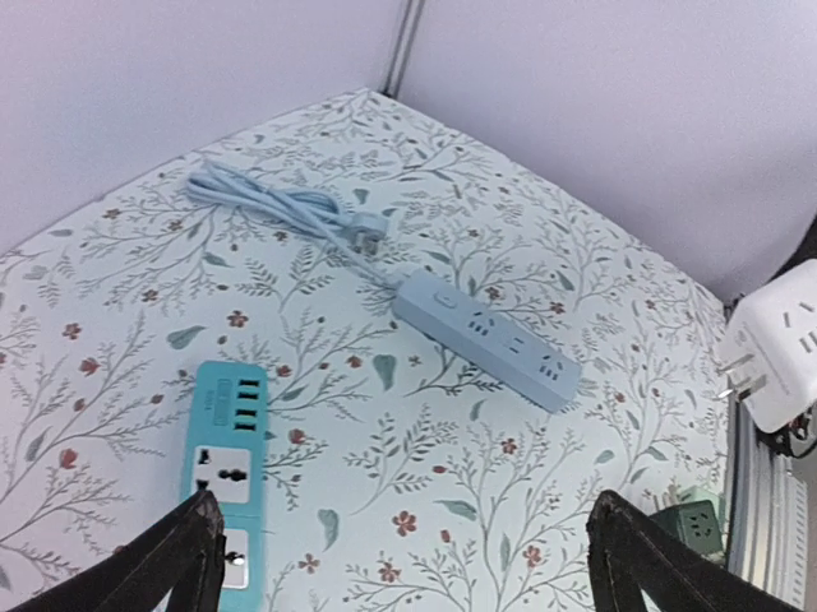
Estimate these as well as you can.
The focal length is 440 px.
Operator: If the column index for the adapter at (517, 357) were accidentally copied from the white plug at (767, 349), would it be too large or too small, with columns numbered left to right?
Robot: too large
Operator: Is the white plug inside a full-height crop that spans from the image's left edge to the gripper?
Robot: no
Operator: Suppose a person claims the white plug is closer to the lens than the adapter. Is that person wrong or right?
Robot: right
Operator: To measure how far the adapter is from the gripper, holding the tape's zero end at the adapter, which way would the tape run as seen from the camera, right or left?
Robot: left
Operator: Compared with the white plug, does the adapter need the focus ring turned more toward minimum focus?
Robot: no
